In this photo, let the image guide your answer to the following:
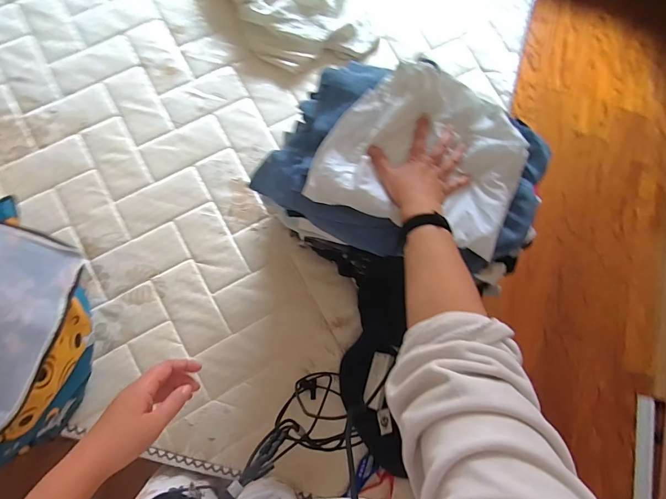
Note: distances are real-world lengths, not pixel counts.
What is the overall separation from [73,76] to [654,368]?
206.4 cm

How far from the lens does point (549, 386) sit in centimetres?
138.9

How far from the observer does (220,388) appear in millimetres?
846

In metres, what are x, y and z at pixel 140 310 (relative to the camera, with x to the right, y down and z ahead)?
(-0.443, 0.141, 0.872)

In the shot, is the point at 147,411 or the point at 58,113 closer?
the point at 147,411

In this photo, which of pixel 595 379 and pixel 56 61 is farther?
pixel 595 379

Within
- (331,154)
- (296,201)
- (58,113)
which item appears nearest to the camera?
(331,154)

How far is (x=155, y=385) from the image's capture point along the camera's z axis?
1.367 feet

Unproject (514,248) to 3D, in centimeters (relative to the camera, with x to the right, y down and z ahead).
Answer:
(29.2, -0.1, 61.1)

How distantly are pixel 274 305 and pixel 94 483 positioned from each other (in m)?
0.568

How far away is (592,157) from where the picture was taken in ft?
5.065

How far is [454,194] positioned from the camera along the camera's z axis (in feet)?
1.950

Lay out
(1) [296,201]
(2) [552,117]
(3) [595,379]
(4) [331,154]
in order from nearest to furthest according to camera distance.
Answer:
1. (4) [331,154]
2. (1) [296,201]
3. (3) [595,379]
4. (2) [552,117]

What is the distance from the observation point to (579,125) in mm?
1562

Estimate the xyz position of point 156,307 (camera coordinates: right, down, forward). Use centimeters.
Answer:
(-40.8, 13.4, 87.7)

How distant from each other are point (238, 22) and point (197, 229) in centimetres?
55.3

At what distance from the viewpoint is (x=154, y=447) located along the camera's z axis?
0.809m

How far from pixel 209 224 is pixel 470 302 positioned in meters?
0.703

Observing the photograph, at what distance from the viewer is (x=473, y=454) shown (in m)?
0.252

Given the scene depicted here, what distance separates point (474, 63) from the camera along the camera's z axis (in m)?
1.063

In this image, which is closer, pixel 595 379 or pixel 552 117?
pixel 595 379

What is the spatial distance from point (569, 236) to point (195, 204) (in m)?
1.406

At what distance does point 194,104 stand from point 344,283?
594 millimetres
